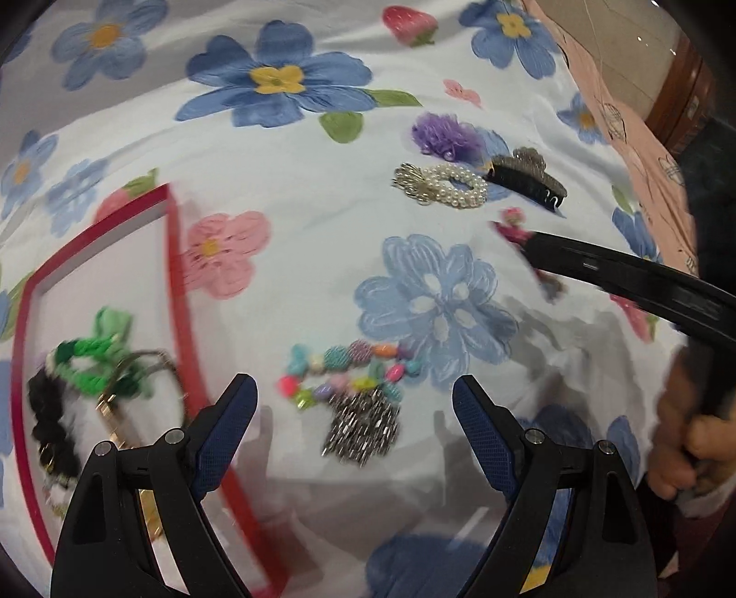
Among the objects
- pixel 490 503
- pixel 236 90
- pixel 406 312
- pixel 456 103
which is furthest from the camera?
pixel 456 103

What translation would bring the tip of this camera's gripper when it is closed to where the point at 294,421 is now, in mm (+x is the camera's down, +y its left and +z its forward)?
(28, 32, 8)

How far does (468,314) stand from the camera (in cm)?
17.7

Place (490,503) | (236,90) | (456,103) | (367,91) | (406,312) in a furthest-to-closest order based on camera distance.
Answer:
(456,103) → (367,91) → (236,90) → (406,312) → (490,503)

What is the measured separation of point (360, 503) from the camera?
0.115m

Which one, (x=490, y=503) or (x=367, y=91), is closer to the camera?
(x=490, y=503)

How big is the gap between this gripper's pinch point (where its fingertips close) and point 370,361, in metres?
0.026

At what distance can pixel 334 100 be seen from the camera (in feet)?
0.956

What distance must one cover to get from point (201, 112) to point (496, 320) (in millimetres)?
387

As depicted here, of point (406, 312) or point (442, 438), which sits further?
point (406, 312)

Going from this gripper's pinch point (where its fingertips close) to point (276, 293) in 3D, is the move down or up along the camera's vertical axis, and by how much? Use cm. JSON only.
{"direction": "up", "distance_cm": 4.0}

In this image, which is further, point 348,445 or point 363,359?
point 363,359

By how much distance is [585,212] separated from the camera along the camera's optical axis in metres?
0.264

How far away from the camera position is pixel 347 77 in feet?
1.067

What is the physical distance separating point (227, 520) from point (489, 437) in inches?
5.22

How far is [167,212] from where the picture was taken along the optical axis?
16.6cm

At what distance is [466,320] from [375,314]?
0.061m

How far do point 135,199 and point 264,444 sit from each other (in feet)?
0.715

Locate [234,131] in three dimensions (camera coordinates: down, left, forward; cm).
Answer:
(-18.2, 12.8, 24.3)

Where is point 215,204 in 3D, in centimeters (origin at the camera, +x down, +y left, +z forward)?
(-8.0, 11.3, 20.1)

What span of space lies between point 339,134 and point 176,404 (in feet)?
0.896

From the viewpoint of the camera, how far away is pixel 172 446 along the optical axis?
63 mm

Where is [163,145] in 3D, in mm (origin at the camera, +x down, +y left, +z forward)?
(-174, 212, 225)

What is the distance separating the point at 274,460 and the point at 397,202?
20.0cm

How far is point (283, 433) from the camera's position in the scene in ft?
0.442

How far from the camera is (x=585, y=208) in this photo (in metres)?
0.271

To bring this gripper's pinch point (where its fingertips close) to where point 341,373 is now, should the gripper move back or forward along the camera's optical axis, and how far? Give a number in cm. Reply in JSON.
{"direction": "forward", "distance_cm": 2.2}
